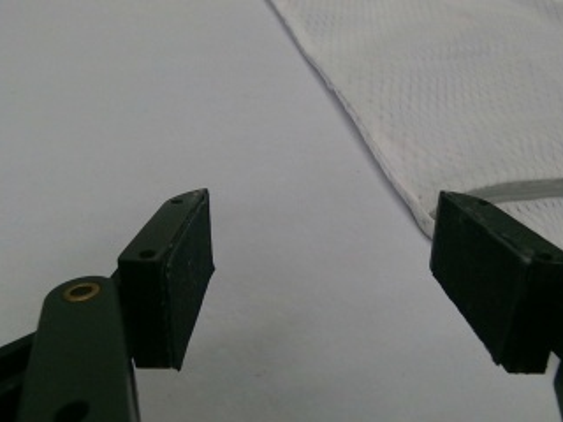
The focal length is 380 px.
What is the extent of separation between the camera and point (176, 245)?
7.5cm

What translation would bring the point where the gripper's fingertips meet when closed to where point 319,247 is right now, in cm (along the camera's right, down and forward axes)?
(0.6, 1.4, 5.6)

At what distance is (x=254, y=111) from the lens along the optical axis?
0.220m

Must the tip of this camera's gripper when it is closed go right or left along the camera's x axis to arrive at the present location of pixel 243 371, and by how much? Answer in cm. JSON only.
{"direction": "left", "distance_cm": 2.4}

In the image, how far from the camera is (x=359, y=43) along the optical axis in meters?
0.273

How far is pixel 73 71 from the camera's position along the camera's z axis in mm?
229

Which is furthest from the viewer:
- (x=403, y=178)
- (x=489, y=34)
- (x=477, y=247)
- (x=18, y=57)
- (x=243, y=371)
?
(x=489, y=34)

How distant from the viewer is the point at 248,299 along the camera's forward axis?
0.490ft

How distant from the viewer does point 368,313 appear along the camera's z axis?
150 mm

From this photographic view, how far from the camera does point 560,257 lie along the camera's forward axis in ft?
0.231

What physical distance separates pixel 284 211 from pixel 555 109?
202mm

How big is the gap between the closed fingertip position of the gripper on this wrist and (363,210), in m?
0.076

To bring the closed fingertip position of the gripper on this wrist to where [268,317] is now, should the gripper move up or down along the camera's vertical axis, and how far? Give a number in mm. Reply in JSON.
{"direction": "down", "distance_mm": 39}

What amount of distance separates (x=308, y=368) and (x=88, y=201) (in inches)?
4.69

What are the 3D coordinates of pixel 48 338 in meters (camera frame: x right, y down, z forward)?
(-0.035, 0.019, 0.057)

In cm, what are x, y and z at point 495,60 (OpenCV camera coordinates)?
(15.8, -11.1, 27.9)

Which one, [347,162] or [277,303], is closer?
[277,303]

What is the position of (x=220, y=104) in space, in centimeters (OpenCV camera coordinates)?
(-3.5, -6.1, 22.1)

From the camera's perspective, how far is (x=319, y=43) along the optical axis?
26.8 centimetres

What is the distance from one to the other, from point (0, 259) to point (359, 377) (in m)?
0.145

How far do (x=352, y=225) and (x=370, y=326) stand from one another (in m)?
0.048

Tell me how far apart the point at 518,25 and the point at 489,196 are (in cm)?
22.4

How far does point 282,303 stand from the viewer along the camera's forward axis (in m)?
0.150

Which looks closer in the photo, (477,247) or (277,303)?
(477,247)

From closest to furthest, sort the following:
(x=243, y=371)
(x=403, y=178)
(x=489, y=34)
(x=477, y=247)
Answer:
1. (x=477, y=247)
2. (x=243, y=371)
3. (x=403, y=178)
4. (x=489, y=34)

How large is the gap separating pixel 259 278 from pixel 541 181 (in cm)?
16.1
